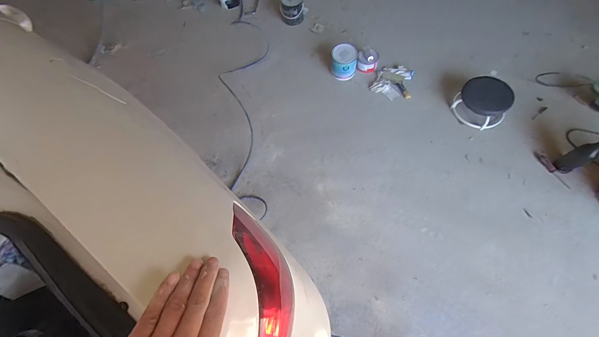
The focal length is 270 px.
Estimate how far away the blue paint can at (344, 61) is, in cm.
170.2
